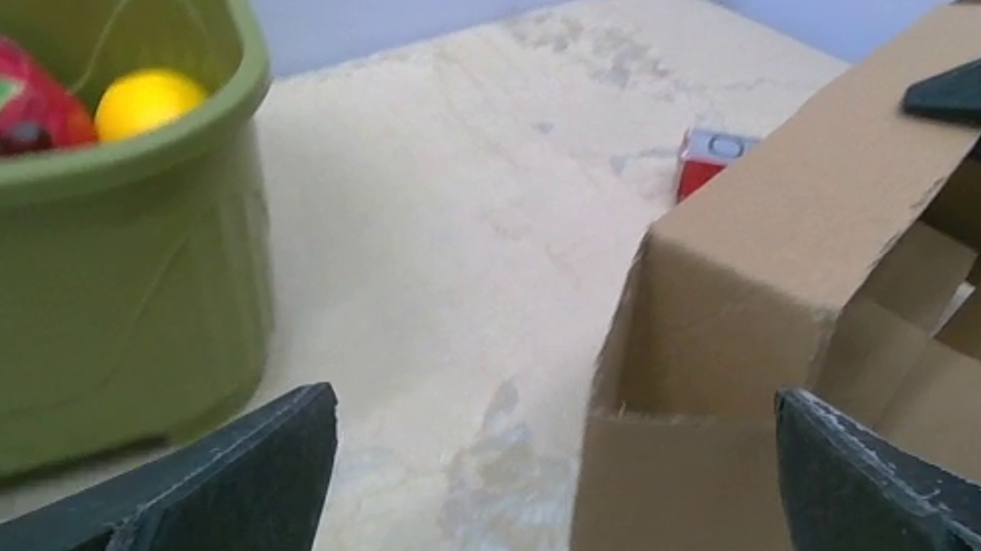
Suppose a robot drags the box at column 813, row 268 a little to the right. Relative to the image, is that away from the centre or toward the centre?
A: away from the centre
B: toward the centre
A: away from the centre
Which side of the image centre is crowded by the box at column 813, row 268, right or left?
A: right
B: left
A: right
